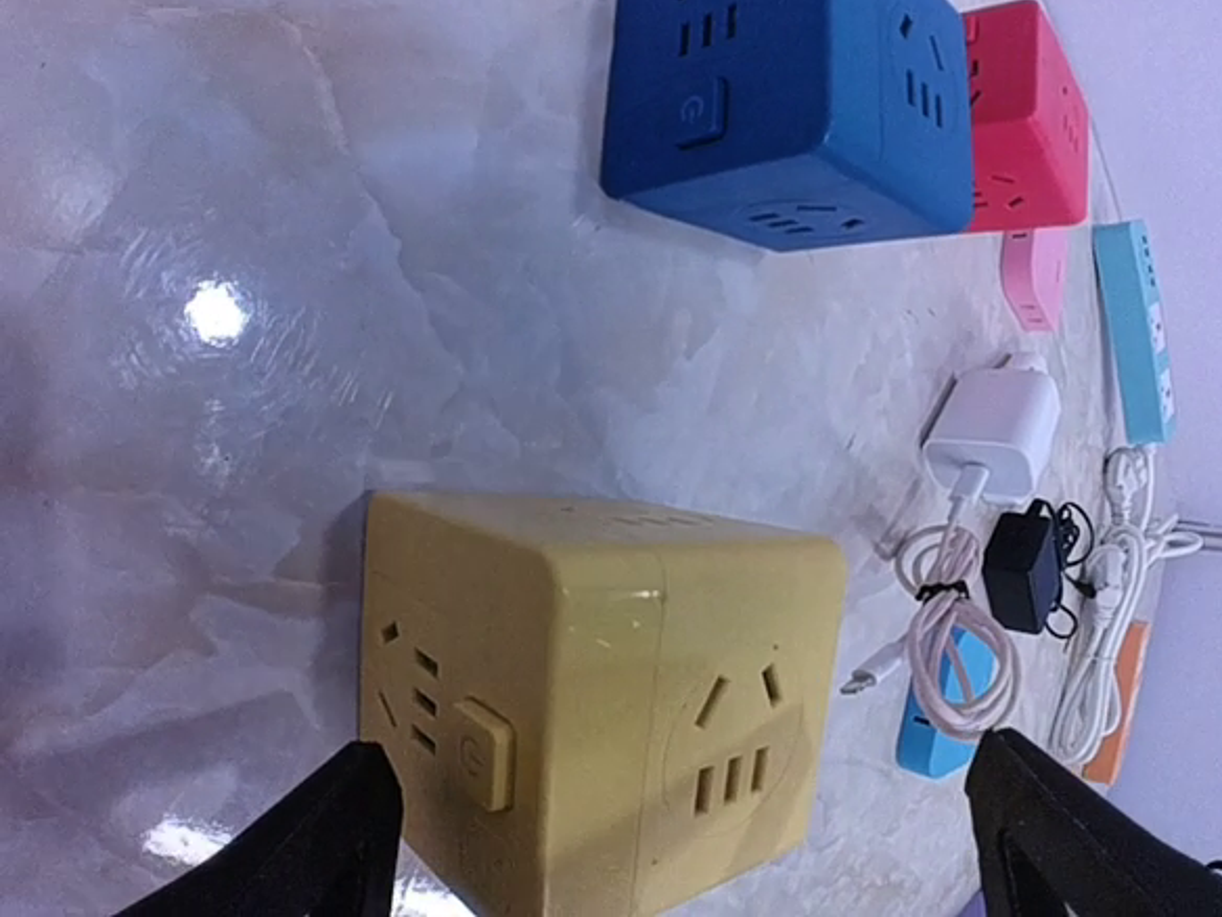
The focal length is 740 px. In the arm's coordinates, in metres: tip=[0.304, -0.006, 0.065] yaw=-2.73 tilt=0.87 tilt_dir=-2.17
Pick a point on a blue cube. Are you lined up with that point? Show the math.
Blue cube: at (787, 112)
Where the gripper would land if it went straight down: (680, 781)
Offset right in the picture ≈ 0.034 m
Offset up in the picture ≈ 0.101 m
Picture right, in the arm's axes = (cos(yaw), sin(yaw)) = (cos(-2.73), sin(-2.73)) = (-0.916, -0.400)
Picture up, in the arm's axes = (-sin(yaw), cos(yaw)) = (0.400, -0.916)
Move = offset right · picture right + offset up · picture up = 0.034 · (-0.916, -0.400) + 0.101 · (0.400, -0.916) = (0.009, -0.106) m
Goal = tip + move = (0.304, -0.006) + (0.009, -0.106) = (0.313, -0.112) m
Length of the move = √(0.009² + (-0.106)²) = 0.106 m
Lined up (within 0.02 m)? 0.106 ≥ 0.02, so no
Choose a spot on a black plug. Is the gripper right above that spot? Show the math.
Black plug: at (1020, 570)
Where the gripper would land if it went straight down: (680, 781)
Offset right in the picture ≈ 0.250 m
Offset up in the picture ≈ -0.030 m, ignoring height (the point only appears above the landing spot because of the viewpoint)
Picture right, in the arm's axes = (cos(yaw), sin(yaw)) = (cos(-2.73), sin(-2.73)) = (-0.916, -0.400)
Picture up, in the arm's axes = (-sin(yaw), cos(yaw)) = (0.400, -0.916)
Move = offset right · picture right + offset up · picture up = 0.250 · (-0.916, -0.400) + (-0.030) · (0.400, -0.916) = (-0.241, -0.073) m
Goal = tip + move = (0.304, -0.006) + (-0.241, -0.073) = (0.063, -0.079) m
Length of the move = √((-0.241)² + (-0.073)²) = 0.252 m
Lined up (within 0.02 m)? 0.252 ≥ 0.02, so no
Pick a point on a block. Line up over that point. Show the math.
Block: at (1030, 112)
Where the gripper would land if it went straight down: (680, 781)
Offset right in the picture ≈ 0.151 m
Offset up in the picture ≈ 0.135 m
Picture right, in the arm's axes = (cos(yaw), sin(yaw)) = (cos(-2.73), sin(-2.73)) = (-0.916, -0.400)
Picture up, in the arm's axes = (-sin(yaw), cos(yaw)) = (0.400, -0.916)
Move = offset right · picture right + offset up · picture up = 0.151 · (-0.916, -0.400) + 0.135 · (0.400, -0.916) = (-0.084, -0.184) m
Goal = tip + move = (0.304, -0.006) + (-0.084, -0.184) = (0.220, -0.190) m
Length of the move = √((-0.084)² + (-0.184)²) = 0.202 m
Lined up before the move (within 0.02 m)? 0.202 ≥ 0.02, so no
